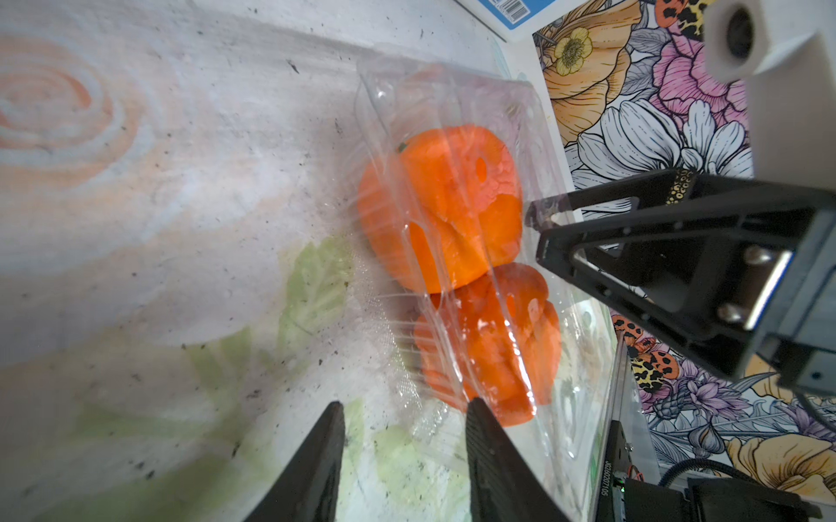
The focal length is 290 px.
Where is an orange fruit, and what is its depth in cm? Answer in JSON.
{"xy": [457, 182], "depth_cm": 12.8}
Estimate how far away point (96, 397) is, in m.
0.075
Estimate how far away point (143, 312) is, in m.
0.085
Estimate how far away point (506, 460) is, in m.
0.069
